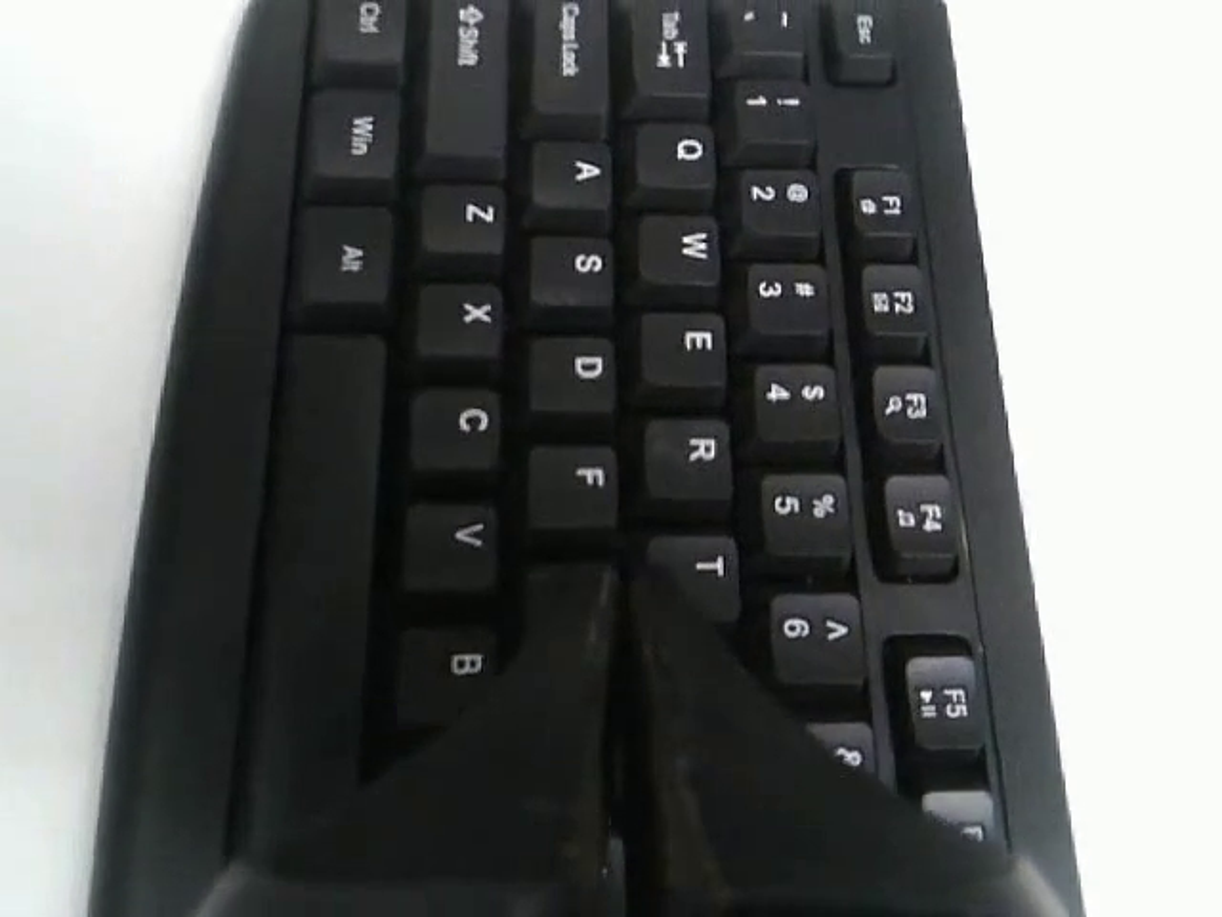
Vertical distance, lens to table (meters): 0.165
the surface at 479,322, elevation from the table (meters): 0.018
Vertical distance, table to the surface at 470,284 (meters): 0.017
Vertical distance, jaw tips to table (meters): 0.041
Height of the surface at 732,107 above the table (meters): 0.019
